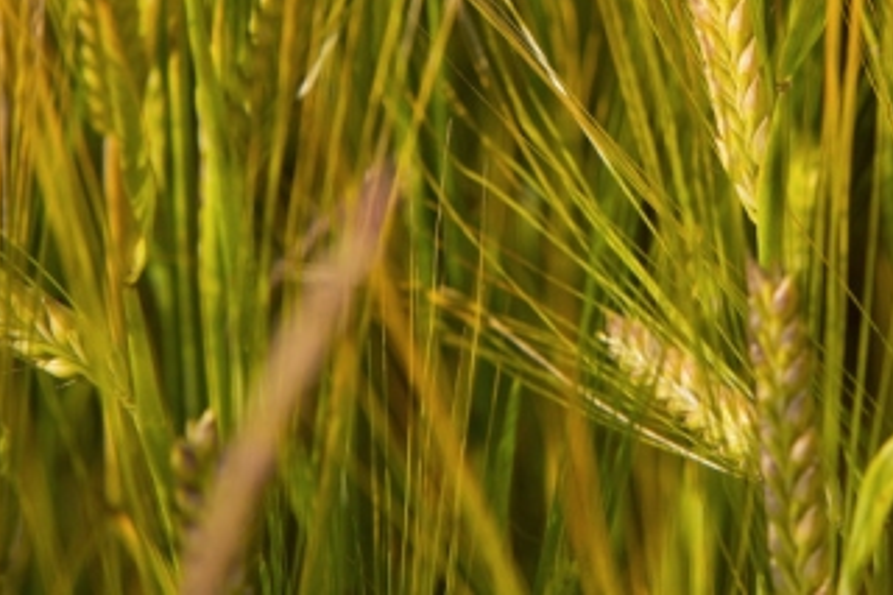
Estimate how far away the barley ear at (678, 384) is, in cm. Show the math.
Edge pixels: (606, 320), (755, 443)
Physical size ≈ 3.6 cm
Apparent size = √((755 − 606)² + (443 − 320)²) = 193 px
Focal length ≈ 4200 px
Distance from the camera = focal length × physical size ÷ apparent size = 4200 × 3.6 ÷ 193 = 78.3 cm
